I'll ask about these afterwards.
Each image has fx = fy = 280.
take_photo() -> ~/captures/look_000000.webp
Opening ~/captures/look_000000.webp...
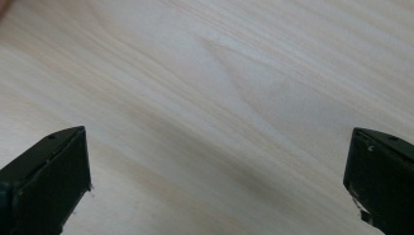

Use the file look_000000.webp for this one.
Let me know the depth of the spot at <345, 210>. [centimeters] 13.8
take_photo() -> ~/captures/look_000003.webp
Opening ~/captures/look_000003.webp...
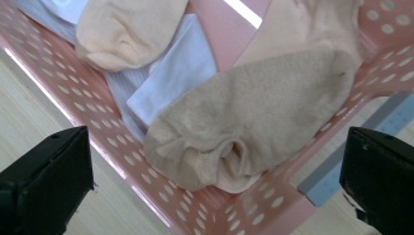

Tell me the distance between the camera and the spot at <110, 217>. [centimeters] 23.1
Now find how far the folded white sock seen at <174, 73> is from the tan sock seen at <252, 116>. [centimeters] 6.9
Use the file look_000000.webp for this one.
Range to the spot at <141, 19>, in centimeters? 14.0
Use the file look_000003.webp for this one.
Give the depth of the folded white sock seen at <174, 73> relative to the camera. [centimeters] 20.9
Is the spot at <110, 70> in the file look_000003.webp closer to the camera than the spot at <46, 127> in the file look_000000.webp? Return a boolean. False
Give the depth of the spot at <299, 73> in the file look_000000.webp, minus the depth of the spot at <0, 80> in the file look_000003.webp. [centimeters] -9.2
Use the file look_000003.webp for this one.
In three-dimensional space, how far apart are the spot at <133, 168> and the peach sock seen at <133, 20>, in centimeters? 11.6
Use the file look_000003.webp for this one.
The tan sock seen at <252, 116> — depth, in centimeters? 21.6
